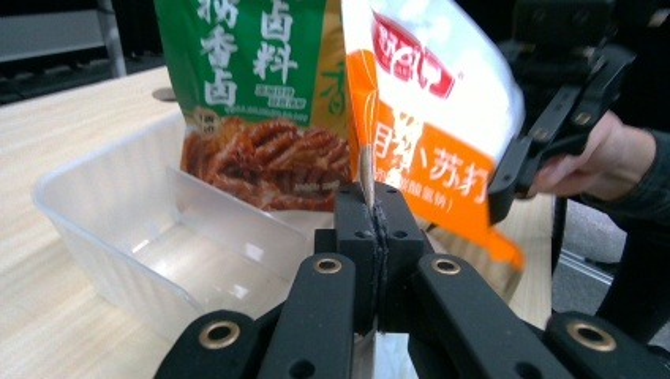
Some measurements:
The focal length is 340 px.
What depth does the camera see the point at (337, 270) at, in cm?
6.8 cm
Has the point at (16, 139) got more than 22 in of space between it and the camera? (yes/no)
no
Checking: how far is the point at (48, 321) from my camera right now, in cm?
21.7 cm
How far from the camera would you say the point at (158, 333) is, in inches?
8.7 in
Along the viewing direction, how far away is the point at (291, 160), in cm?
28.1 cm
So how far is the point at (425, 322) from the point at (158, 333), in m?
0.212 m
